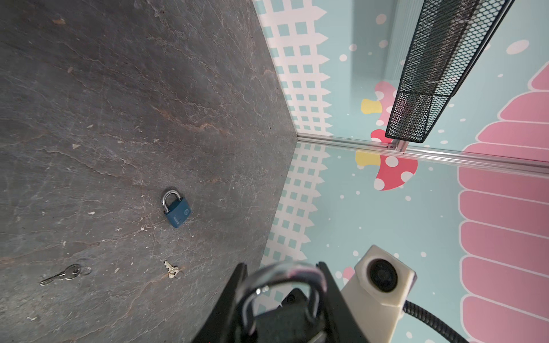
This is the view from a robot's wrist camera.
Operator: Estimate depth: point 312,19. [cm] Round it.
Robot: 48
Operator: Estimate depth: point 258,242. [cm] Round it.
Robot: 68
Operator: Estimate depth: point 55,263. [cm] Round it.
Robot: 21
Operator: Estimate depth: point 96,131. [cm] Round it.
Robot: 22
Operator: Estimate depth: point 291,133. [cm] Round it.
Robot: 82
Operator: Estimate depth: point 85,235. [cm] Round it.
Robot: 23
